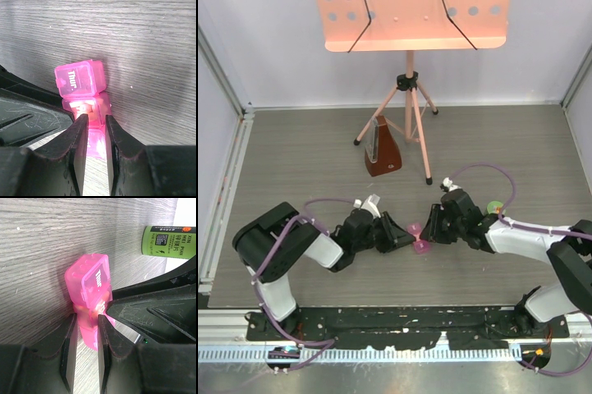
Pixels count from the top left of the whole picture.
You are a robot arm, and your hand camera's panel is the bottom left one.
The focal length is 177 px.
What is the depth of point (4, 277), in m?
0.091
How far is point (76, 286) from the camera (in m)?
0.123
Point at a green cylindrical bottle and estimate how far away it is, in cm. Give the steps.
Location: (181, 236)
Edge pixels: (180, 258), (181, 227)
Size in pixels = √((181 - 180)² + (258 - 227)²) = 31 px
Actual size ≈ 4.6 cm
Distance = focal length · actual size / size in pixels = 177 · 4.6 / 31 = 26.3 cm
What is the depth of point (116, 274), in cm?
22.6
